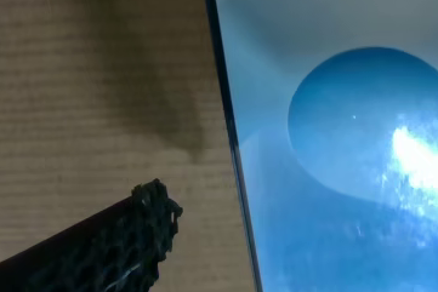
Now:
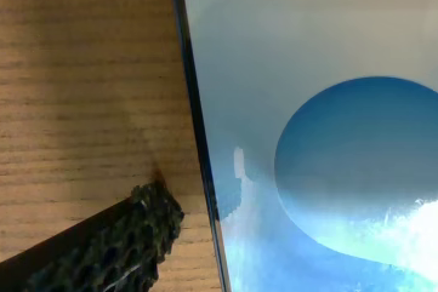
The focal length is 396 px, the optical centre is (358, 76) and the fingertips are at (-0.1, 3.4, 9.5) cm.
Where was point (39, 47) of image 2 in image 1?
[86, 22]
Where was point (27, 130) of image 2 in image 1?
[78, 91]
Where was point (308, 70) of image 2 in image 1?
[314, 44]
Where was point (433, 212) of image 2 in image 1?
[420, 161]
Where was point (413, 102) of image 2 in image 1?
[404, 69]
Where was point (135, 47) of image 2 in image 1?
[169, 23]
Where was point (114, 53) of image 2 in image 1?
[151, 28]
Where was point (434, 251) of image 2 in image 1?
[422, 192]
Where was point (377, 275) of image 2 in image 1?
[374, 213]
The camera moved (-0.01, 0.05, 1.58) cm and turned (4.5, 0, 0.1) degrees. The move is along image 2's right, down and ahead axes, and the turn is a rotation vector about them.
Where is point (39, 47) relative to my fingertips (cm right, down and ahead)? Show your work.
In image 1: (86, 22)
Lens distortion: small
With the camera's turn undone = (86, 22) rotated by (-4.5, 0, -0.1) degrees = (88, 54)
Parallax in x = 88 - 39 = 49 px
Pixels from centre = 88 - 358 = -270 px
Depth = (focal length * move right - pixels from centre * move ahead) / parallax = (396 * (-0.01) - (-270) * 1.58) / 49 = (-3.96 - (-426.6)) / 49 = 422.64 / 49 = 8.6 cm
Right of the camera ≈ -7.1 cm
Down from the camera ≈ -0.6 cm
From the fingertips = (right, down, depth) - fingertips = (-7.1, -0.6, 8.6) - (-0.1, 3.4, 9.5) = (-7.0, -4.0, -0.9) cm
Is that point where the fingertips would close? no
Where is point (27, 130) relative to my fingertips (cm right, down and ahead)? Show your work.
In image 1: (78, 91)
Lens distortion: small
With the camera's turn undone = (78, 91) rotated by (-4.5, 0, -0.1) degrees = (76, 123)
Parallax in x = 76 - 27 = 49 px
Pixels from centre = 76 - 358 = -282 px
Depth = (focal length * move right - pixels from centre * move ahead) / parallax = (396 * (-0.01) - (-282) * 1.58) / 49 = (-3.96 - (-445.56)) / 49 = 441.6 / 49 = 9.0 cm
Right of the camera ≈ -7.7 cm
Down from the camera ≈ 1.2 cm
From the fingertips = (right, down, depth) - fingertips = (-7.7, 1.2, 9.0) - (-0.1, 3.4, 9.5) = (-7.6, -2.2, -0.5) cm
Is that point where the fingertips would close? no
